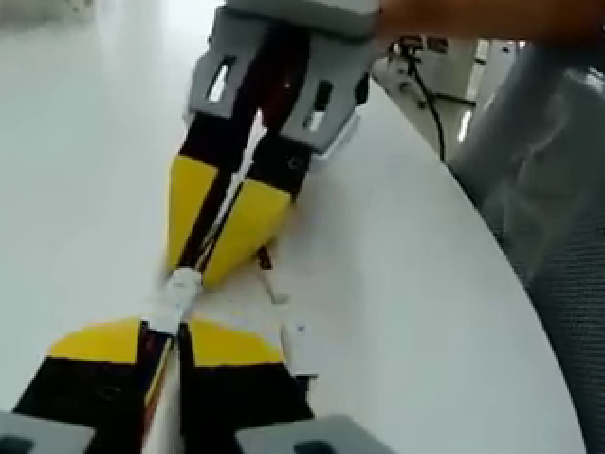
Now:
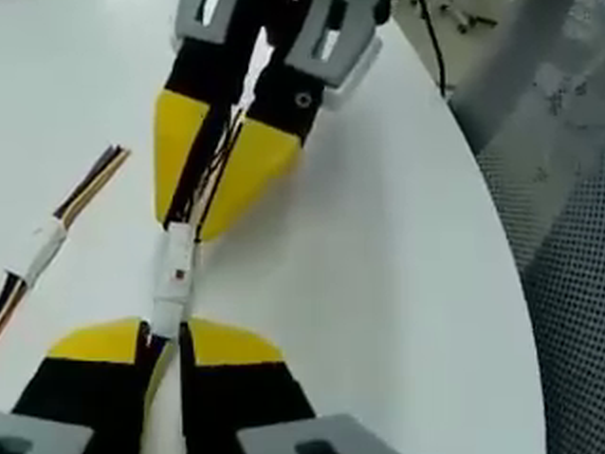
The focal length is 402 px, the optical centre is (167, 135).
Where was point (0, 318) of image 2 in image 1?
hidden
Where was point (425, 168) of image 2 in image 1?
[441, 221]
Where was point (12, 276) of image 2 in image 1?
hidden
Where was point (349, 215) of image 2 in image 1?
[392, 261]
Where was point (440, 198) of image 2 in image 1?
[458, 245]
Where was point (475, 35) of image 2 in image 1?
[434, 111]
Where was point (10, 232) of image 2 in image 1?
[72, 281]
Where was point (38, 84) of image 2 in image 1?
[66, 133]
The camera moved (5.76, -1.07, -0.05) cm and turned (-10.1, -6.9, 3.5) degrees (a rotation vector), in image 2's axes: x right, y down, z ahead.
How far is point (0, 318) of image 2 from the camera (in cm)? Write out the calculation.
Same point in image 1: hidden, so can't triangulate
Depth by eye ≈ 14.1 cm
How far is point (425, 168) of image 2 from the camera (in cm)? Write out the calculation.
Same point in image 1: (441, 221)
Lens distortion: too large to triangulate
Depth by eye ≈ 19.7 cm
